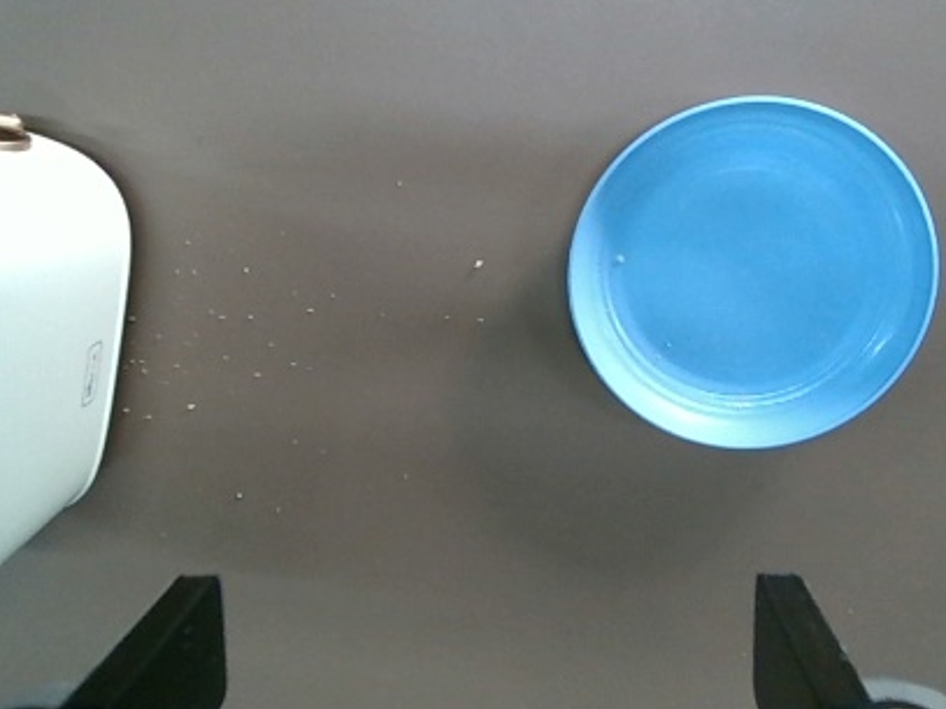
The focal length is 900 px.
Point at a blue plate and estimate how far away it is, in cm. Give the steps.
Location: (756, 256)
Endpoints: (570, 273), (937, 273)
Size in the image = 937 − 570 = 367 px
Real size ≈ 19.7 cm
Distance from the camera = focal length × real size / size in the image = 900 × 19.7 / 367 = 48.3 cm
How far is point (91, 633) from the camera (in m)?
0.59
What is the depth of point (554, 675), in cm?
58.3
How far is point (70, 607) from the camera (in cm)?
58.4
